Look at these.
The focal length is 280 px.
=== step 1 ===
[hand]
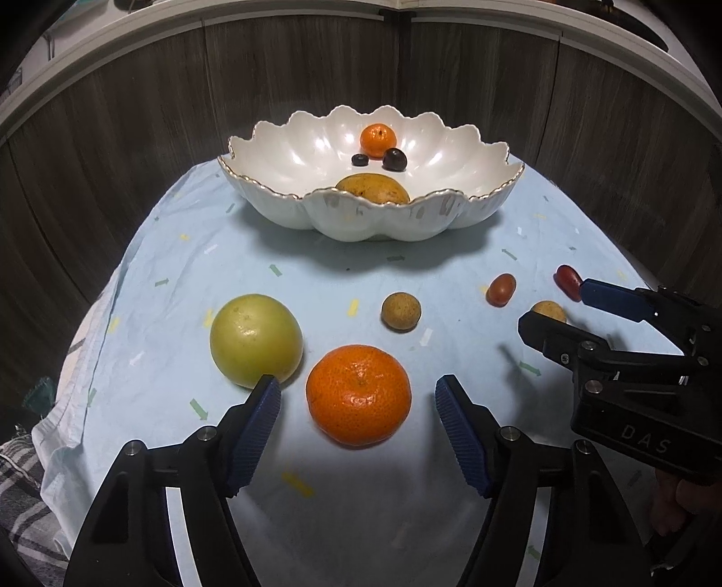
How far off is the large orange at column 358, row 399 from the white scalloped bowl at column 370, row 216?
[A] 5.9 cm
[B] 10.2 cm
B
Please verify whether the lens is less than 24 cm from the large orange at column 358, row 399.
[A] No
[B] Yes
B
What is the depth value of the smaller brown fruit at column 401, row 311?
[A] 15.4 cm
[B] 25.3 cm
A
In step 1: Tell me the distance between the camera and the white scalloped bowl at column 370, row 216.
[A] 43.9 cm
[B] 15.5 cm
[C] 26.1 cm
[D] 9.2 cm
B
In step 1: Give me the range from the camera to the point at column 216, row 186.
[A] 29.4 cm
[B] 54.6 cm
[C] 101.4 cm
A
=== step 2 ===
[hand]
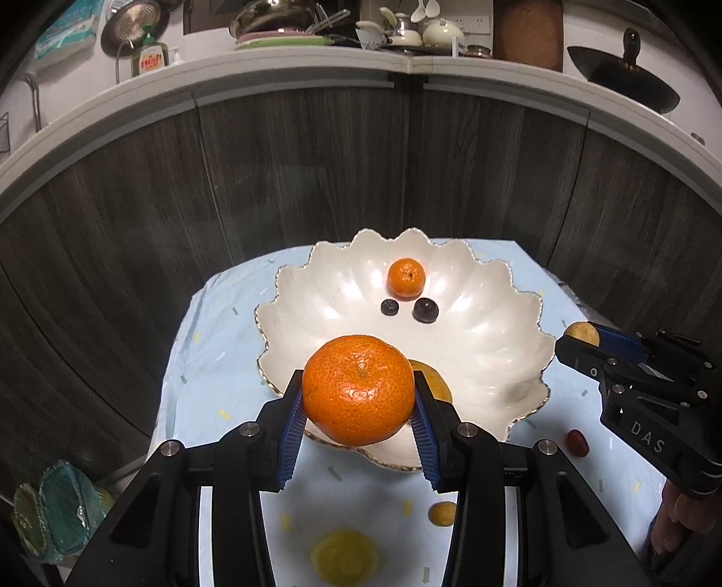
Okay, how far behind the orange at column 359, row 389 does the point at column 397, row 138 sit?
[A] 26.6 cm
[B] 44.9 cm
B
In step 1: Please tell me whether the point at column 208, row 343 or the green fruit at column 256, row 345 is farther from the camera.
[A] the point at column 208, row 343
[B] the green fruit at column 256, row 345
A
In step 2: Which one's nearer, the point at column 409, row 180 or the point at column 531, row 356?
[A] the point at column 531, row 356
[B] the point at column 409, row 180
A
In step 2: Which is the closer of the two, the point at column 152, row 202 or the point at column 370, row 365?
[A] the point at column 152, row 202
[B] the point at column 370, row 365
B
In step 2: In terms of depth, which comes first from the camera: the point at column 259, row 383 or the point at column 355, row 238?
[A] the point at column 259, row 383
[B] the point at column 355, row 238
A
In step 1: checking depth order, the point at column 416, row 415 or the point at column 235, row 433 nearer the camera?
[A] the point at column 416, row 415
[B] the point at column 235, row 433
B
